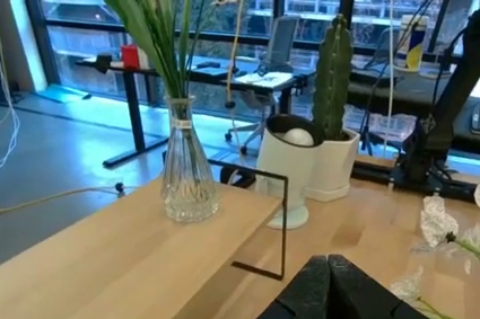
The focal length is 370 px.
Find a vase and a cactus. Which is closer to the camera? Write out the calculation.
Vase: pixel (190, 196), depth ≈ 44.0 cm
Cactus: pixel (334, 50), depth ≈ 69.0 cm
Compare the depths: 44.0 < 69.0
Closer: vase
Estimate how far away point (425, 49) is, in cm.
154.0
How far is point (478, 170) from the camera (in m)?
1.047
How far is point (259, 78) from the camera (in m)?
2.342
